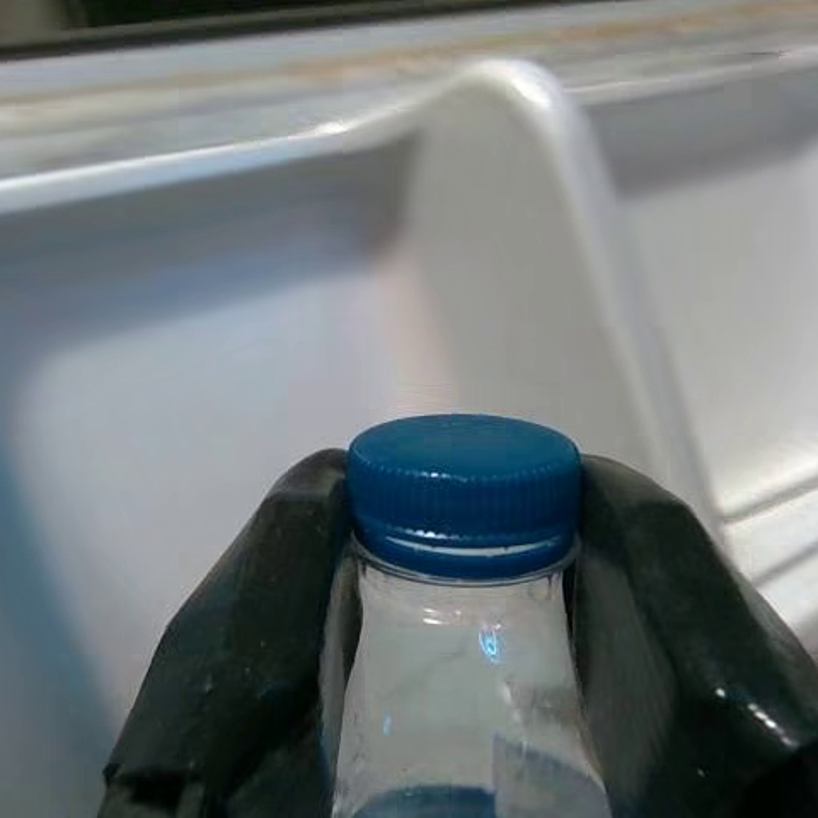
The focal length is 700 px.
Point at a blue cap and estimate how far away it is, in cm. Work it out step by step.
Location: (466, 483)
Endpoints: (350, 497), (580, 497)
Size in pixels = 580 - 350 = 230 px
Real size: about 2.7 cm
Depth = focal length * real size / size in pixels = 700 * 2.7 / 230 = 8.2 cm
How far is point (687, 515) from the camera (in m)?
0.079
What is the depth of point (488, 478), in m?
0.078
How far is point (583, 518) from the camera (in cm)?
8.2
